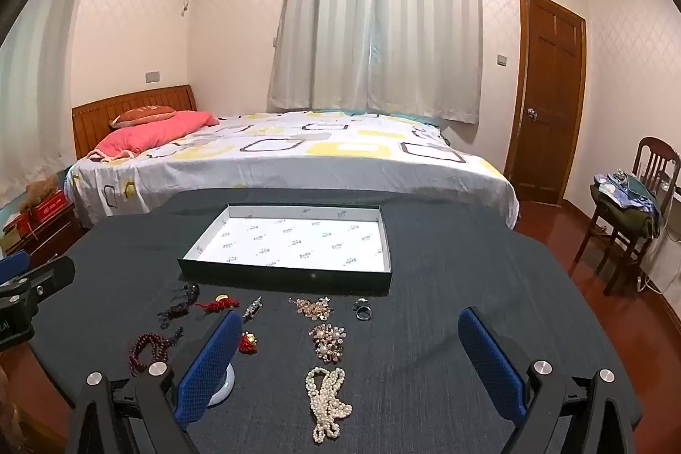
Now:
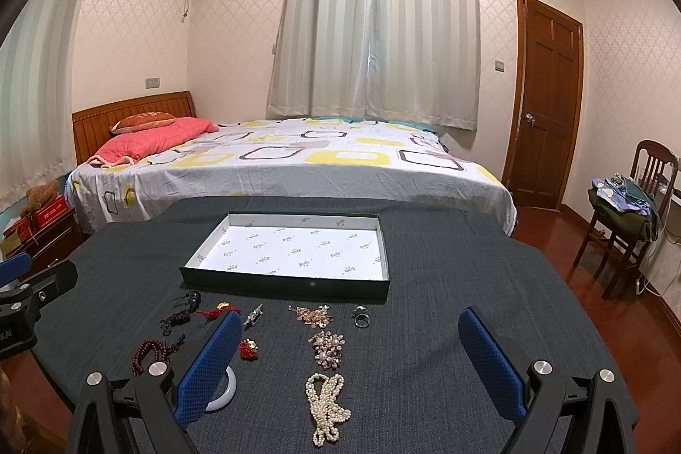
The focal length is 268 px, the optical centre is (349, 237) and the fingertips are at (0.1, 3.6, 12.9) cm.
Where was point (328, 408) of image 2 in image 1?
[329, 403]
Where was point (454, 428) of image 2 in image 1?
[458, 422]
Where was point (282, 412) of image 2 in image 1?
[281, 406]
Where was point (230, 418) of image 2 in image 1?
[228, 412]
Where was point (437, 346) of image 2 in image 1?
[440, 339]
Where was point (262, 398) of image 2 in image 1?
[260, 392]
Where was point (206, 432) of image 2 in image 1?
[203, 428]
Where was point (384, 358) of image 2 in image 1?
[386, 351]
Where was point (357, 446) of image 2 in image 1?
[358, 442]
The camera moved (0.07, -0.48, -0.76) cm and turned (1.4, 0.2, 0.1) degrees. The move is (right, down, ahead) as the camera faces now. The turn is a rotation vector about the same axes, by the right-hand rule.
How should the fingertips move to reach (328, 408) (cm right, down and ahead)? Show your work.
Match in image 1: (329, 403)
Lens distortion: too large to triangulate
Depth: about 22.7 cm
Right of the camera: about -2.1 cm
Down from the camera: about 17.1 cm
Offset = (right, down, depth) - fingertips = (-2.1, 17.1, 22.7) - (0.1, 3.6, 12.9) = (-2.2, 13.5, 9.8) cm
Between the fingers? no
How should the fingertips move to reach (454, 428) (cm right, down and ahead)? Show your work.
Match in image 1: (458, 422)
Lens distortion: too large to triangulate
Depth: about 20.4 cm
Right of the camera: about 10.6 cm
Down from the camera: about 19.4 cm
Offset = (right, down, depth) - fingertips = (10.6, 19.4, 20.4) - (0.1, 3.6, 12.9) = (10.5, 15.8, 7.5) cm
Between the fingers? no
